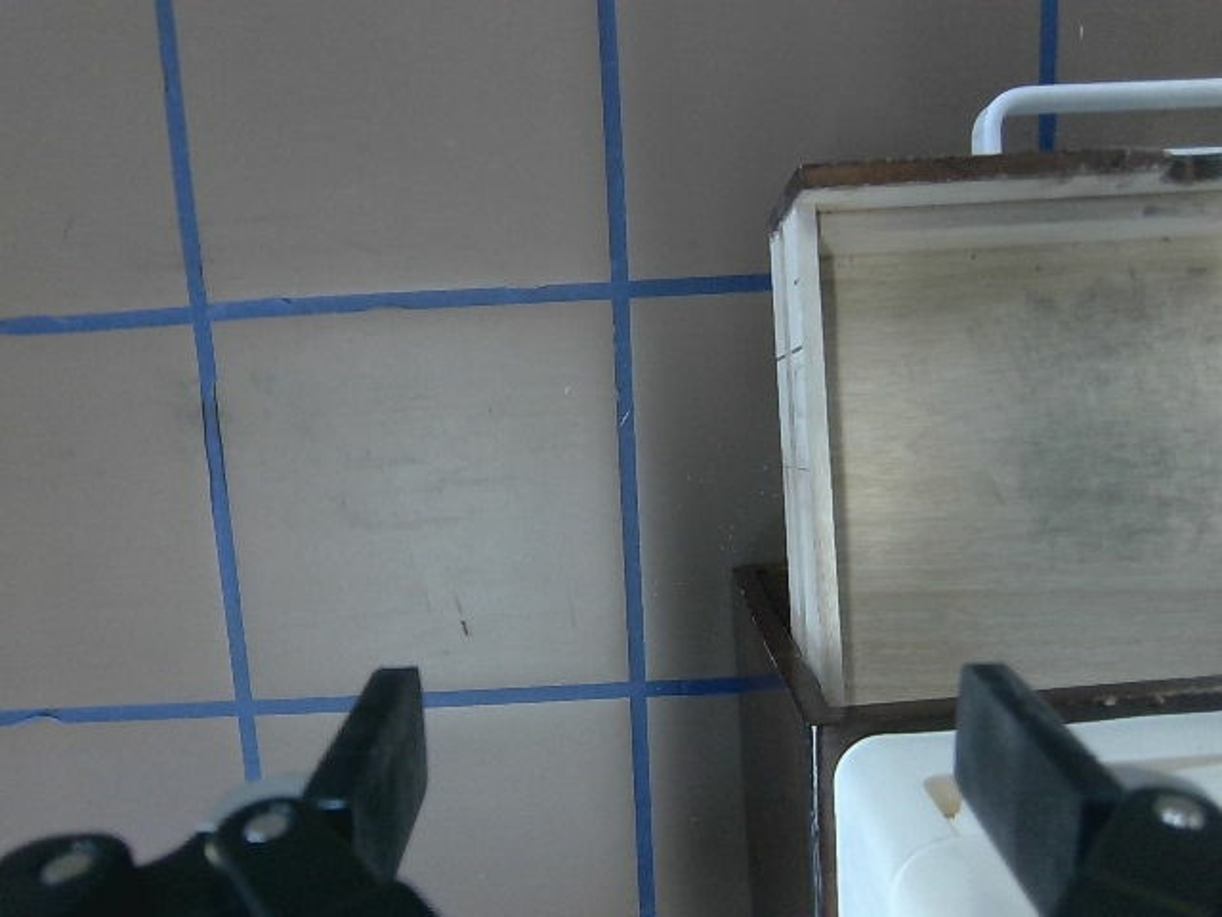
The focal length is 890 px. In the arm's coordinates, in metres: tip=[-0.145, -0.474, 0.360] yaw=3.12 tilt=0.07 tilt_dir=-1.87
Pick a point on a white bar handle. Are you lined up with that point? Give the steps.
White bar handle: pixel (1159, 94)
Where the gripper would land: (649, 437)
Gap right in the image: about 0.208 m
Gap up in the image: about 0.153 m
Image right, in the arm's axes = (cos(yaw), sin(yaw)) = (cos(3.12), sin(3.12)) = (-1.000, 0.022)
Image up, in the arm's axes = (-sin(yaw), cos(yaw)) = (-0.022, -1.000)
Move = gap right * image right + gap up * image up = 0.208 * (-1.000, 0.022) + 0.153 * (-0.022, -1.000) = (-0.211, -0.148) m
Goal = tip + move = (-0.145, -0.474) + (-0.211, -0.148) = (-0.356, -0.622) m
Distance to move = sqrt((-0.211)^2 + (-0.148)^2) = 0.258 m
Lined up (within 0.02 m)? 0.258 >= 0.02, so no
